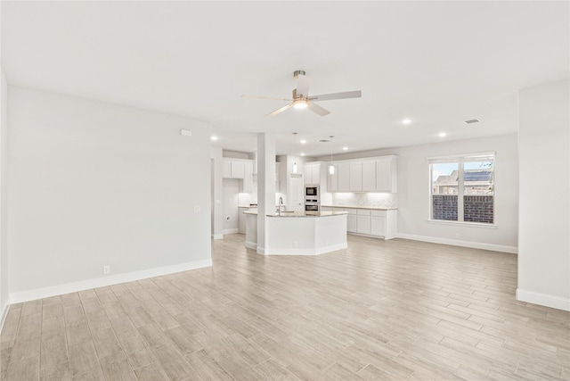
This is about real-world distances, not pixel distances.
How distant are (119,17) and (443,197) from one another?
27.4 ft

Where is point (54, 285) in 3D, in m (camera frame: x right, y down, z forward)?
(-3.16, 1.30, 3.92)

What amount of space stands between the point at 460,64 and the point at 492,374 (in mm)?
2903

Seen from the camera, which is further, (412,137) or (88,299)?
(412,137)

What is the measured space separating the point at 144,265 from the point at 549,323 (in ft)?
17.9

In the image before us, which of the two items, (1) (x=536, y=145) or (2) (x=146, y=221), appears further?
(2) (x=146, y=221)

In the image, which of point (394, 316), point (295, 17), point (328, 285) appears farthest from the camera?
point (328, 285)

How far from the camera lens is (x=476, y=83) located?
3.55 metres

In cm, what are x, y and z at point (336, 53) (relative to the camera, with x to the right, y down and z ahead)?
(50, -134, 280)

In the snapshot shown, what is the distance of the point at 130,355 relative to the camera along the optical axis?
8.28 ft

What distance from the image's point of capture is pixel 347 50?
107 inches

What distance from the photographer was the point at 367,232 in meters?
8.91

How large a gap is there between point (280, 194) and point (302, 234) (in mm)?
4140

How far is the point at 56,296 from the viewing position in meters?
3.89

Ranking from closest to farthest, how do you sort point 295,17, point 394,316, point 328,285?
point 295,17, point 394,316, point 328,285

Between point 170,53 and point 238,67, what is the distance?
2.25ft

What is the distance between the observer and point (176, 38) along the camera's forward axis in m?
2.54

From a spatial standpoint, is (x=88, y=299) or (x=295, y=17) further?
(x=88, y=299)

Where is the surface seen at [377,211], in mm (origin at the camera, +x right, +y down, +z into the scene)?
(2798, 622, 8656)

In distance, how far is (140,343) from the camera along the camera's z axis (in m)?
2.71

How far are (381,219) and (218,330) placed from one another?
6.67 metres

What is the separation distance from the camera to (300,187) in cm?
1062

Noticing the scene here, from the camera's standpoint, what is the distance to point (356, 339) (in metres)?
2.78
